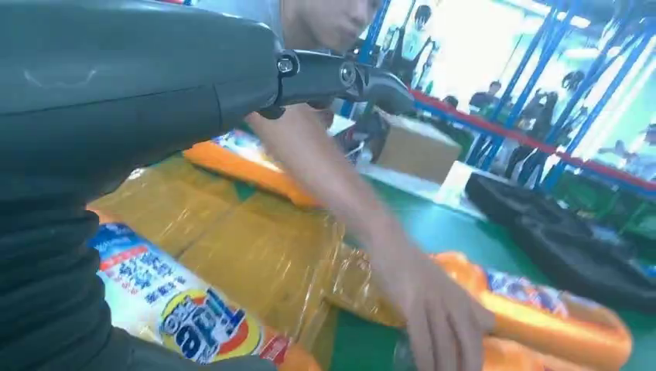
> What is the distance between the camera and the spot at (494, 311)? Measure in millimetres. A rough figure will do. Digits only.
345
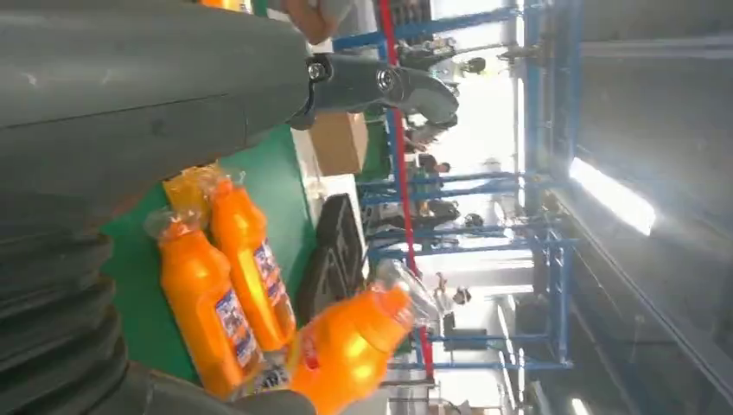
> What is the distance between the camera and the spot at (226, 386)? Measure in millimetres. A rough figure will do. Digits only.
429
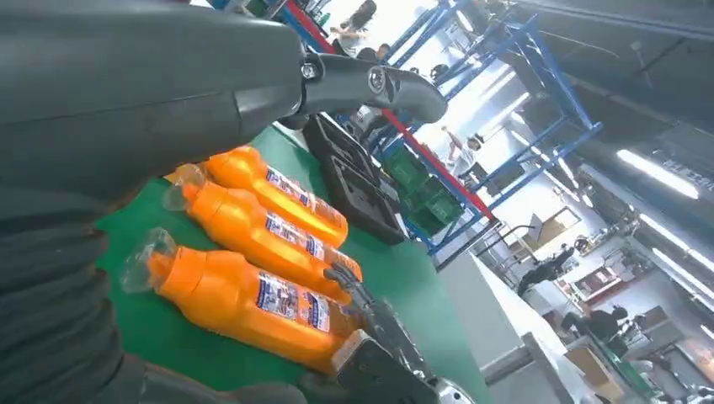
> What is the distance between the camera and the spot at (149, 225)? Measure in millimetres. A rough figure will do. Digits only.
374
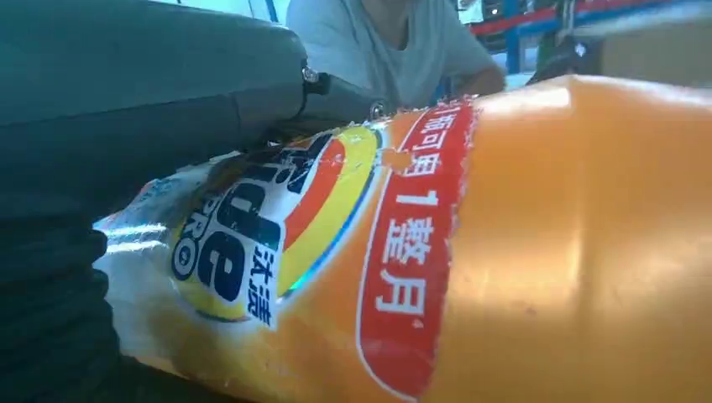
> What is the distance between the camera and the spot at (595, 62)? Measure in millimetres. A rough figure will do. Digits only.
556
